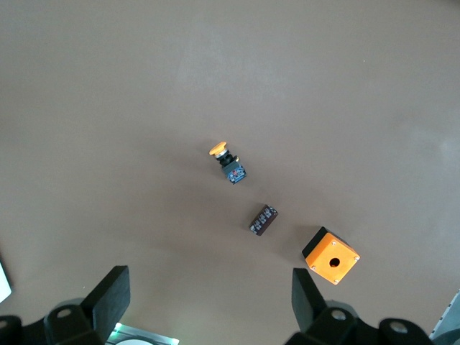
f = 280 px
Distance from the jaw tips to the orange box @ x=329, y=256 along the approach axis, in inches? Answer: Roughly 14.5 inches ahead of the tips.
Please report the left/right offset of the orange box from the gripper. Measure in inches. Answer: 8.2 inches right, roughly.
